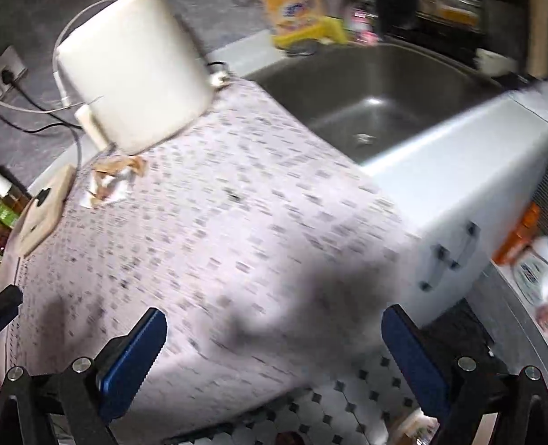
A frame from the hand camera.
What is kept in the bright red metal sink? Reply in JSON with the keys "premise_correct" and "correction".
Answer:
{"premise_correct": false, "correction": "The sink is grey metal, not bright red."}
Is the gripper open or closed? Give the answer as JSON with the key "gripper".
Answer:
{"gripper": "open"}
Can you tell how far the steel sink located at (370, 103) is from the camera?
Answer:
Around 0.545 metres.
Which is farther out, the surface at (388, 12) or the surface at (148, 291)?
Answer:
The surface at (388, 12) is further.
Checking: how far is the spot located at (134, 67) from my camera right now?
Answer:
It's 0.311 metres away.
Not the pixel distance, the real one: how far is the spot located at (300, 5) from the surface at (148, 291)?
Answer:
Around 0.607 metres, point to point.
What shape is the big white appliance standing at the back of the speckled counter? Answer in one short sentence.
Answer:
It is a rounded, upright shape, roughly like a cylinder.
